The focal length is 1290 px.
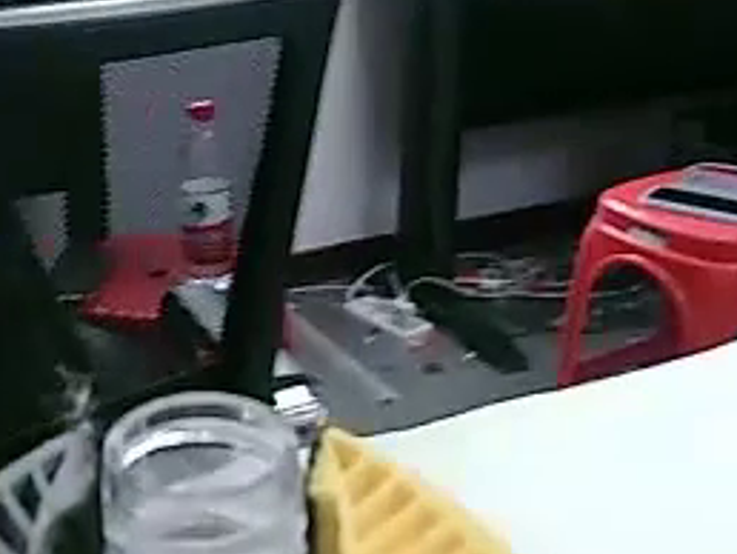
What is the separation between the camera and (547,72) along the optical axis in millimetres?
2161

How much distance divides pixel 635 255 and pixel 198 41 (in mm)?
1121

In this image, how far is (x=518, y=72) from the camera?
6.995ft

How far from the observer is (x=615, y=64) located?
7.285 feet

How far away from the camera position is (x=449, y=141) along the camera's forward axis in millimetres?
2062

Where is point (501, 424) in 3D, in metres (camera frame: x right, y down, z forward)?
(0.054, 0.060, 0.542)

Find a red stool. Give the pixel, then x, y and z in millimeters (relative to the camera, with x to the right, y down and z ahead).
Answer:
(709, 258), at (397, -24, 1563)

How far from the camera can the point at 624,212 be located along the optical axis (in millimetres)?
1654

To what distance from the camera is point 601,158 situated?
2.323 metres

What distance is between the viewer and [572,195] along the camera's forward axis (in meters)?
2.331

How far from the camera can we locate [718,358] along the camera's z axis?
583mm

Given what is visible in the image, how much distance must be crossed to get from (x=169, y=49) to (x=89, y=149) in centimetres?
6.1

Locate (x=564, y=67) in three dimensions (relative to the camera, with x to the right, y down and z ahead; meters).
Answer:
(0.325, -0.351, 2.173)

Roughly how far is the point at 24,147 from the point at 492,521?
274 millimetres
